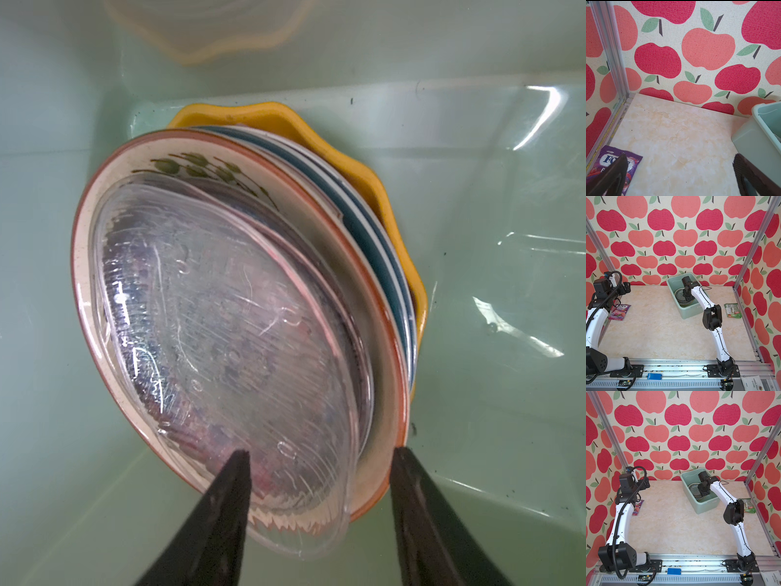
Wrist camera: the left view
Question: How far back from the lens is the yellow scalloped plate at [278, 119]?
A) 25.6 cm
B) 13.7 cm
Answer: B) 13.7 cm

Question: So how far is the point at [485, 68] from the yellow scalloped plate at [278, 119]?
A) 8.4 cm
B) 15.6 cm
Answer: A) 8.4 cm

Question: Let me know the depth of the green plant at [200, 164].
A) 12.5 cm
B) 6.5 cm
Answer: A) 12.5 cm

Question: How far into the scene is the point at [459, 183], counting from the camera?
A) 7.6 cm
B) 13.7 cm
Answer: B) 13.7 cm

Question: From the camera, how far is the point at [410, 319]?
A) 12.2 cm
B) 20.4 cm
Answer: A) 12.2 cm

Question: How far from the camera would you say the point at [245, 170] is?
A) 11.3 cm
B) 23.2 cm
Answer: A) 11.3 cm

